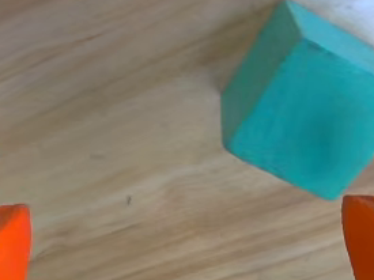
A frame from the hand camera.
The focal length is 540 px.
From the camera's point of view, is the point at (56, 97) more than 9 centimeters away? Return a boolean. True
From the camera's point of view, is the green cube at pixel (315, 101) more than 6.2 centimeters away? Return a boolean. True
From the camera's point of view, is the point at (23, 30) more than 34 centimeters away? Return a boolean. False
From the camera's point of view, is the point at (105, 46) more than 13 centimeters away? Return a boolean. True
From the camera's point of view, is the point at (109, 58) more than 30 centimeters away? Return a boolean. False
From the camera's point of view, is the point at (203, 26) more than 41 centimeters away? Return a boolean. False
